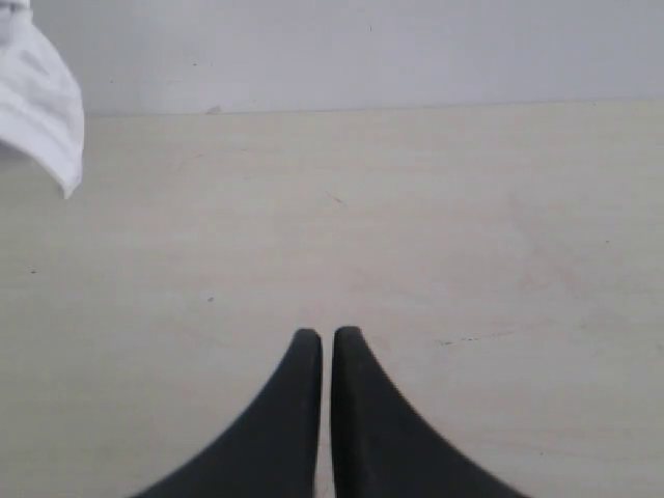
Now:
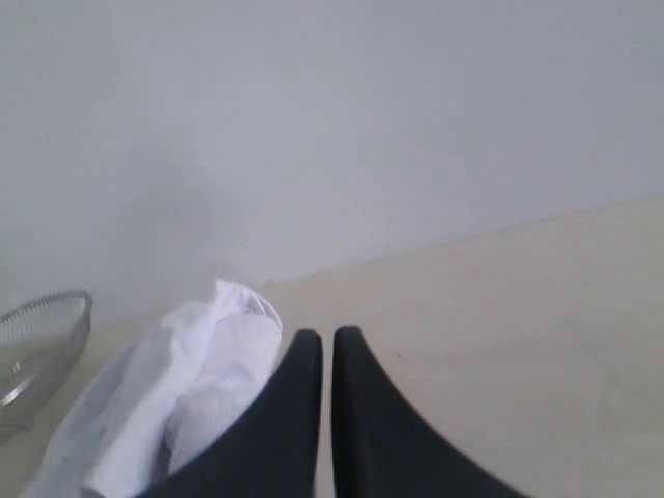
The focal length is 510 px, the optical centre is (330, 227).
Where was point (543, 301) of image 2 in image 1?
[491, 177]
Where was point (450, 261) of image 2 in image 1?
[408, 124]
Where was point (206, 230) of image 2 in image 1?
[150, 34]
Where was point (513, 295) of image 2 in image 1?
[463, 166]
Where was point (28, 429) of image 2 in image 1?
out of view
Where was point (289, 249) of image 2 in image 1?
[242, 77]
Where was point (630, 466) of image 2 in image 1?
[536, 332]
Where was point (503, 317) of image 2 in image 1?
[449, 186]
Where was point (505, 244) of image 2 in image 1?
[467, 117]
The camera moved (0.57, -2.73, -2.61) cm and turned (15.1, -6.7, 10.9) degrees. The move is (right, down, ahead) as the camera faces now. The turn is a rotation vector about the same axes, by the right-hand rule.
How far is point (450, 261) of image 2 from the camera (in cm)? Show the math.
Same point in image 1: (408, 124)
Lens distortion: small
With the camera's turn undone = (408, 124) rotated by (-15.1, 6.7, -10.9) degrees = (460, 240)
Disparity in y = 240 - 261 = -21 px
Pixels from centre = 240 - 227 = 13 px
Depth = (focal length * move down - pixels from centre * move ahead) / disparity = (510 * (-2.73) - 13 * (-2.61)) / (-21) = (-1392.3 - (-33.93)) / (-21) = -1358.37 / (-21) = 64.7 cm
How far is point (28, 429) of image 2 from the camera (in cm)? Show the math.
Same point in image 1: out of view, so can't triangulate
Depth by eye ~ 58.5 cm
